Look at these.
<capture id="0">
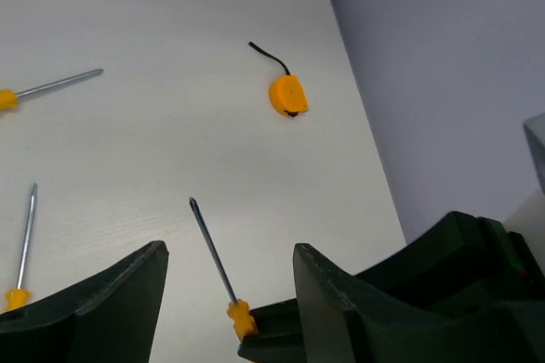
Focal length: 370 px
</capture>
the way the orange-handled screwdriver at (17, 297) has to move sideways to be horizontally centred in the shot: right.
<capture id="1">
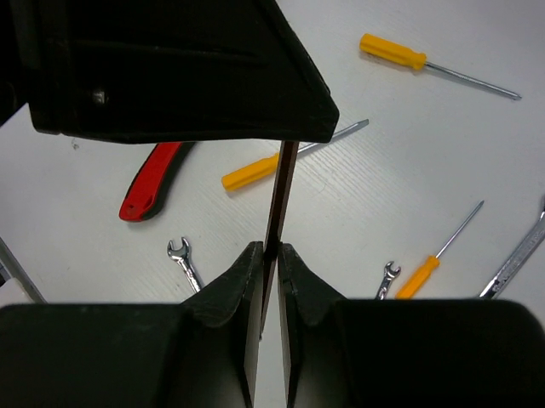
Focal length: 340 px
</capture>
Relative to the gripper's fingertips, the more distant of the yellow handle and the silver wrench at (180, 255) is the yellow handle.
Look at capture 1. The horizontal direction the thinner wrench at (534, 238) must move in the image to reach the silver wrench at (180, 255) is left.
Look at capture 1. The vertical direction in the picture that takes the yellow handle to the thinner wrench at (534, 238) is down.
